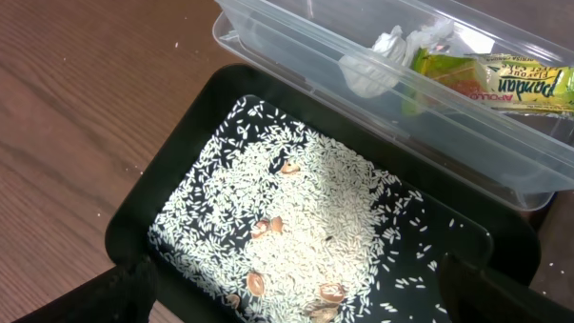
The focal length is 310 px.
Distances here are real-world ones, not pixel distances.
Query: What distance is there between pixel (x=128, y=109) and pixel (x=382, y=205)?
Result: Pixel (x=128, y=109) and pixel (x=382, y=205) sit about 0.26 m from each other.
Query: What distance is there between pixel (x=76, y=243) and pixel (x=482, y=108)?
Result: Pixel (x=76, y=243) and pixel (x=482, y=108) sit about 0.34 m from each other.
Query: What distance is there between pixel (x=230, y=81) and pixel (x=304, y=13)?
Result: Pixel (x=230, y=81) and pixel (x=304, y=13) sit about 0.11 m from each other.
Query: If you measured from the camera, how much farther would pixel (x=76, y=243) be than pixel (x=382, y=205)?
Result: The additional distance from the camera to pixel (x=76, y=243), beyond pixel (x=382, y=205), is 0.04 m.
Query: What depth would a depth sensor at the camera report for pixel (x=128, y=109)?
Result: The distance from the camera to pixel (x=128, y=109) comes out to 0.31 m.
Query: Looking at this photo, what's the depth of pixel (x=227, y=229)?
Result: From the lens, pixel (x=227, y=229) is about 0.27 m away.
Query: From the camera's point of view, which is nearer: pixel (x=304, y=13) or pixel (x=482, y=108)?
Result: The nearer to the camera, of pixel (x=304, y=13) and pixel (x=482, y=108), is pixel (x=482, y=108).
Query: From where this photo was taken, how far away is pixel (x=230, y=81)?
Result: Pixel (x=230, y=81) has a depth from the camera of 0.27 m.
